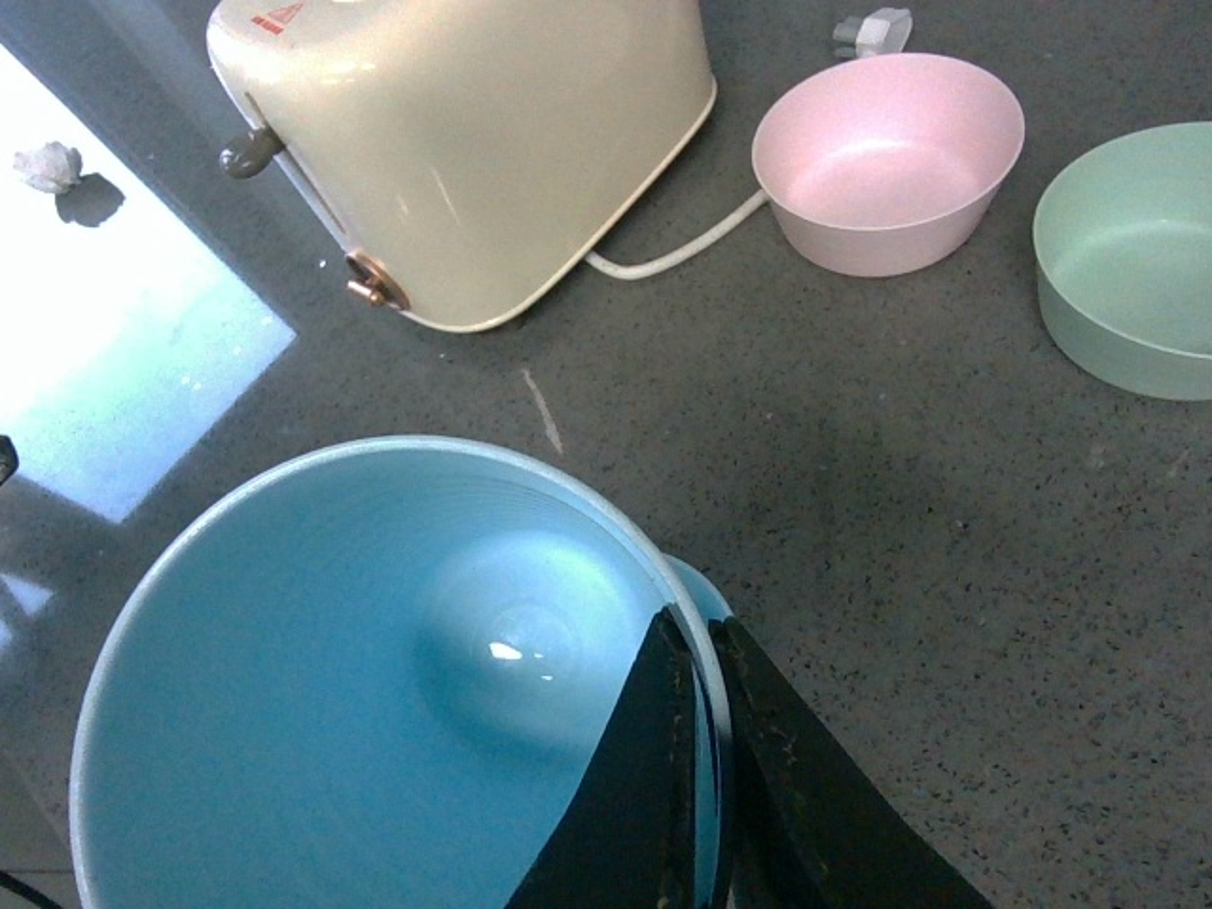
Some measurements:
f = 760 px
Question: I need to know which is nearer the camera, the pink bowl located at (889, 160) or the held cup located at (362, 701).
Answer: The held cup

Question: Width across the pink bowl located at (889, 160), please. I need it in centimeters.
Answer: 11.4 centimeters

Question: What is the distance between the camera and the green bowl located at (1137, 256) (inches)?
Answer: 12.6 inches

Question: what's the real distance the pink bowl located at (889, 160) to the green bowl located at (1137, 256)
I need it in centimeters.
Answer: 12.2 centimeters

